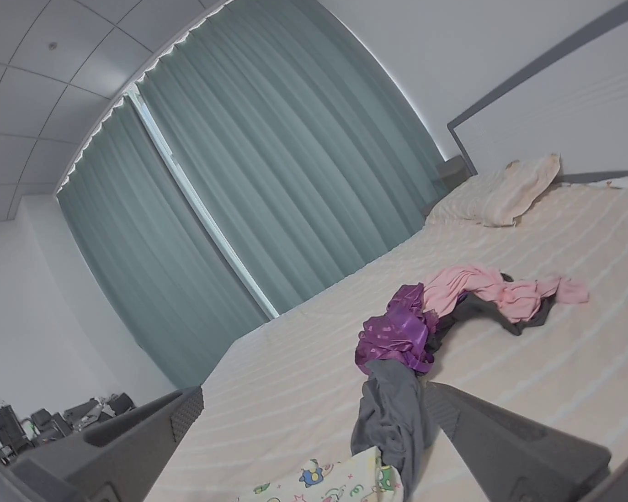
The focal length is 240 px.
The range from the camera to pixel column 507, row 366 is 0.3 m.
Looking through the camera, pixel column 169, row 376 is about 2.1 m away.
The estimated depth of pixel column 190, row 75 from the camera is 1.6 m.
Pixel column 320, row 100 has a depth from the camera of 1.6 m.
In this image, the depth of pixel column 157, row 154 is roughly 1.7 m.
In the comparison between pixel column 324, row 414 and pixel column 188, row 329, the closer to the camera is pixel column 324, row 414.
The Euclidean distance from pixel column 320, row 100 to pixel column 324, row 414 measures 1.9 m.
